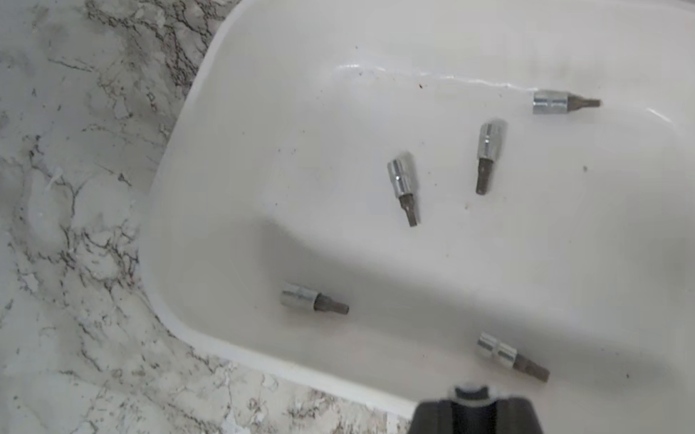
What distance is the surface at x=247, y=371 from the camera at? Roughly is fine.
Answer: 27 cm, roughly.
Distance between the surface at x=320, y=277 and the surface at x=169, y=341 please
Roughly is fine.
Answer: Somewhere around 9 cm.
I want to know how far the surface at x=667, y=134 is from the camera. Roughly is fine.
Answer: 21 cm.
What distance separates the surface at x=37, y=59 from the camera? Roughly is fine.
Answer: 37 cm or so.
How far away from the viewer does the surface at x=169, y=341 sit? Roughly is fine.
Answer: It's 28 cm away.
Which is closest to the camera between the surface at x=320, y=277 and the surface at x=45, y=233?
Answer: Closer: the surface at x=320, y=277
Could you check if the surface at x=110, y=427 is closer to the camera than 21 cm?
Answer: No
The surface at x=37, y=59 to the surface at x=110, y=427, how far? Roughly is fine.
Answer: About 23 cm, straight-line.
